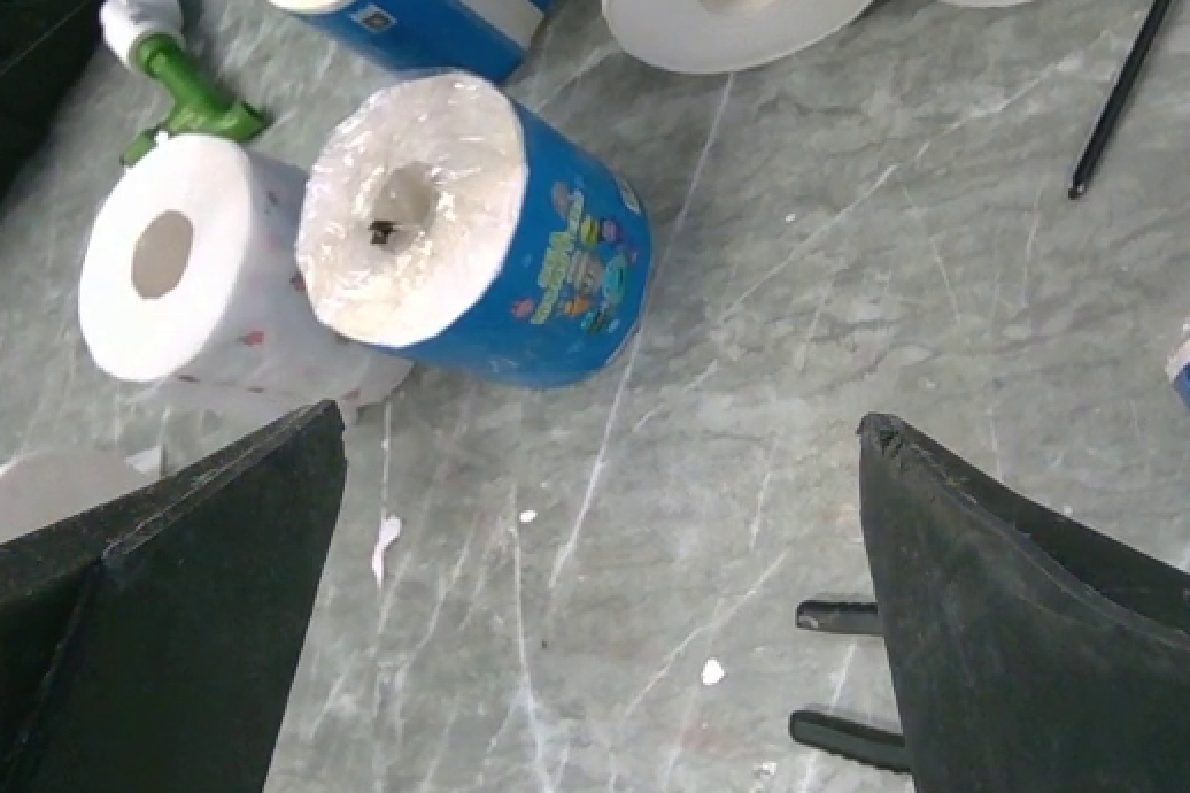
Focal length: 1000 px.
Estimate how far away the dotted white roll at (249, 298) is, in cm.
43.1
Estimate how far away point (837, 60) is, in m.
0.41
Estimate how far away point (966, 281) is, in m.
0.37
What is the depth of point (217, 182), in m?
0.41
